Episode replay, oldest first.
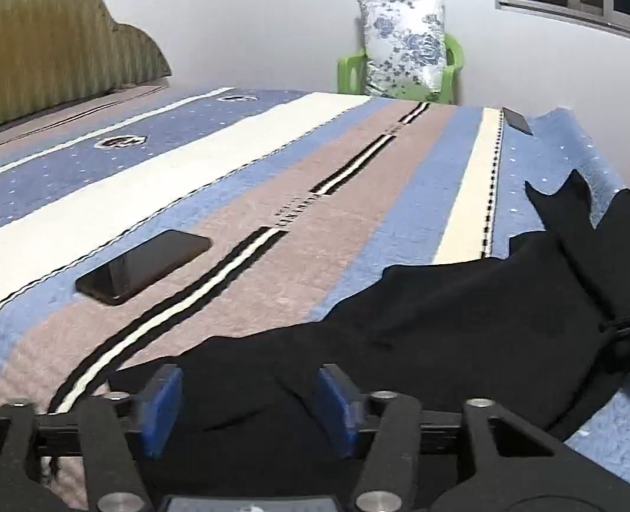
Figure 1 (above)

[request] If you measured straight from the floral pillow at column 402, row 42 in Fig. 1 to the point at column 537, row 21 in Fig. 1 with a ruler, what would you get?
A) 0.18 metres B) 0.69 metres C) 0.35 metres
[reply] B
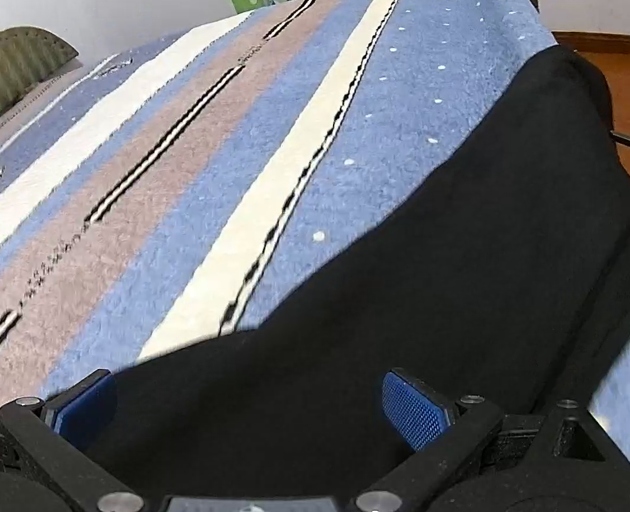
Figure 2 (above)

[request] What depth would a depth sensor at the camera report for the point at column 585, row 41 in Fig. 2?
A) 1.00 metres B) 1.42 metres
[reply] B
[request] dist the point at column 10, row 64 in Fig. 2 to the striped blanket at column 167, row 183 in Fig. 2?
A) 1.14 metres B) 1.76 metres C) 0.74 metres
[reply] B
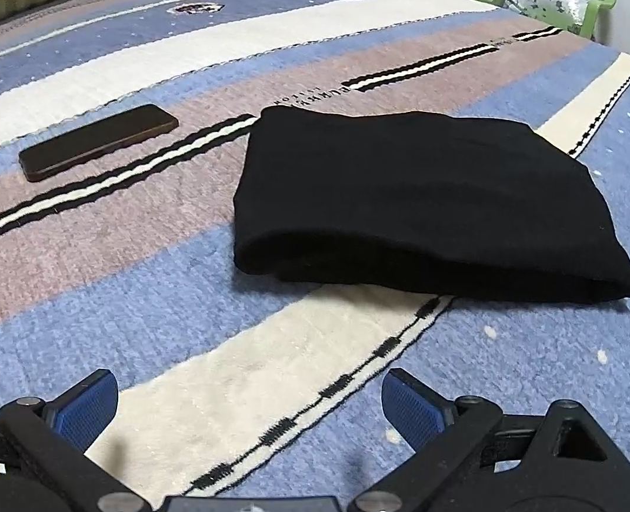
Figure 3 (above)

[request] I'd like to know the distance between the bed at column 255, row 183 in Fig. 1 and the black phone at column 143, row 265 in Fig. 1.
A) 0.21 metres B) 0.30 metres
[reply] B
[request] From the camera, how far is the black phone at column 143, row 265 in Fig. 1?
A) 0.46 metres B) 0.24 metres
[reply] A
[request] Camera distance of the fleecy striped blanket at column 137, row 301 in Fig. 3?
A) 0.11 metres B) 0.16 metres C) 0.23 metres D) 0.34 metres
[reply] C
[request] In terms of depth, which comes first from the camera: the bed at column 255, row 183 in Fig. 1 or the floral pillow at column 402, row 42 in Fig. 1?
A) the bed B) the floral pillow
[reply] A
